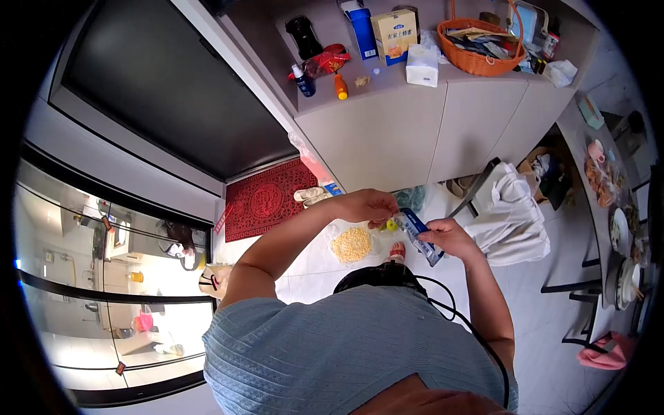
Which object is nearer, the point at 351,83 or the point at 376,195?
the point at 376,195

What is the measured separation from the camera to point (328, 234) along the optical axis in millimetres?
1552

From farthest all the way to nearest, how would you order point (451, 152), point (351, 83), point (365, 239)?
point (365, 239)
point (451, 152)
point (351, 83)

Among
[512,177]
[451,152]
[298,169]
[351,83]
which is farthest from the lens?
[298,169]

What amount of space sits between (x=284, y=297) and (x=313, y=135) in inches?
48.38

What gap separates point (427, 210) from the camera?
139.2 centimetres

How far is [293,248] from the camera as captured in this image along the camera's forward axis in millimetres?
371

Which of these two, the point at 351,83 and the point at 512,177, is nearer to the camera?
the point at 512,177

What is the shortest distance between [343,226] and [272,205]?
615 millimetres

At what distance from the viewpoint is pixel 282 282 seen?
4.924 feet

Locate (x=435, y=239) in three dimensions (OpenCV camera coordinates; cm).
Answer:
(18.3, 4.9, 38.0)

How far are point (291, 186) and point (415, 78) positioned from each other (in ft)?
4.491

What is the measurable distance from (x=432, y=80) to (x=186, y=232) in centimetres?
208.1

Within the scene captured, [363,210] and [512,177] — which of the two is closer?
[363,210]

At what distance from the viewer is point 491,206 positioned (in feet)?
2.005

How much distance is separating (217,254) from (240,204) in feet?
1.767

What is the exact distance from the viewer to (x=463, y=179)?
1.302 metres

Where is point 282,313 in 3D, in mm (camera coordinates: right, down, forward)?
(-71, 123, 235)

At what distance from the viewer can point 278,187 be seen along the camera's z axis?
1734 millimetres

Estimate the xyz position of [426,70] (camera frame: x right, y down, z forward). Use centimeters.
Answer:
(23.6, -39.3, 45.3)

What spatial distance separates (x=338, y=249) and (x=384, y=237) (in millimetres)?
324

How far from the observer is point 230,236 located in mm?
1762

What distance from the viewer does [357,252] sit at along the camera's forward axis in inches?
56.04
